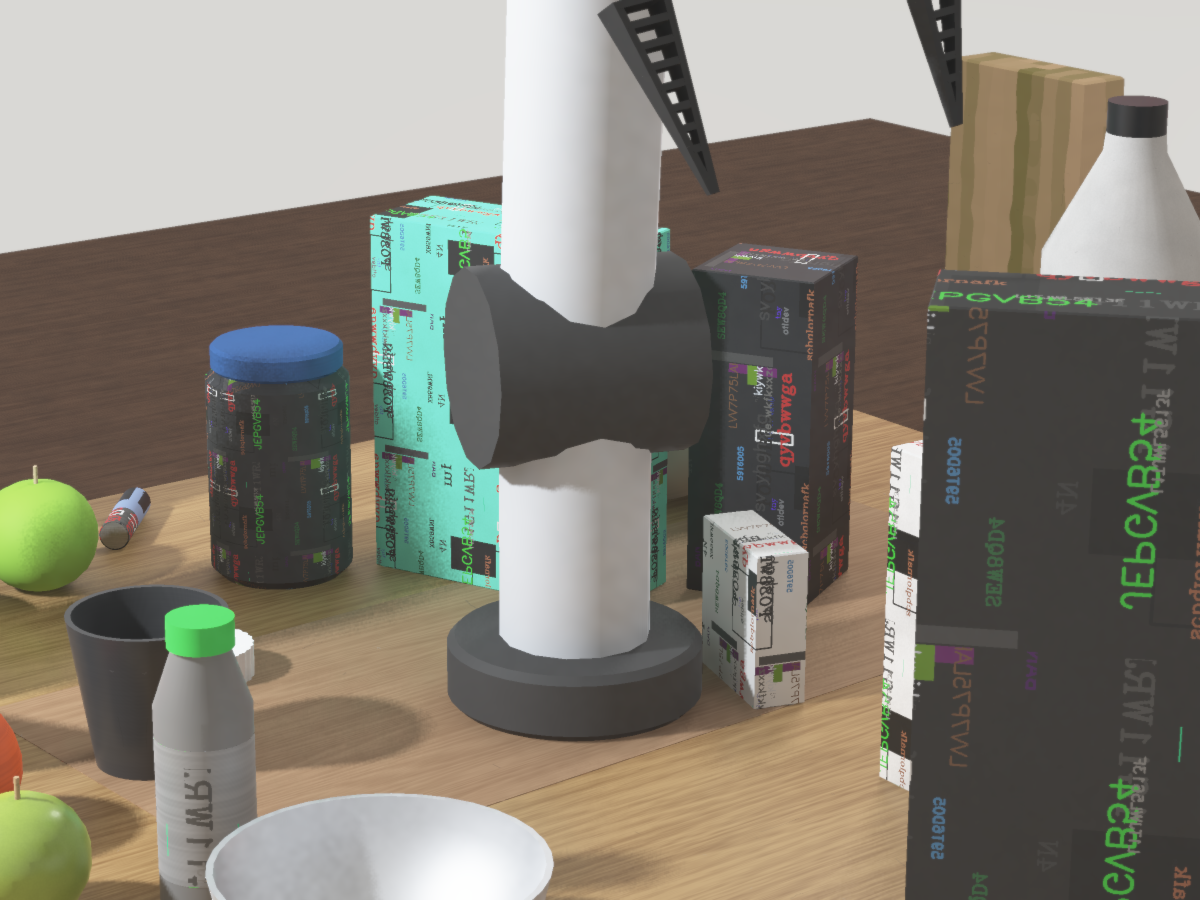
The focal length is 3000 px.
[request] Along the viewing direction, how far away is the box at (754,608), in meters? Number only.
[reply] 1.53
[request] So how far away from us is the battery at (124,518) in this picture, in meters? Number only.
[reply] 1.78
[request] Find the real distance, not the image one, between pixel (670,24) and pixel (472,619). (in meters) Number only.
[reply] 0.50
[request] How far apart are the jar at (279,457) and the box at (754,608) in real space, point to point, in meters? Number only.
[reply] 0.31
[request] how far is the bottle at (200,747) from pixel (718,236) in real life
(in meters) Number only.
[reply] 5.38
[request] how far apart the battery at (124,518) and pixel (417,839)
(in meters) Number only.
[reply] 0.53
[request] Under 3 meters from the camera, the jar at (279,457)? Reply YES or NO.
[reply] YES.
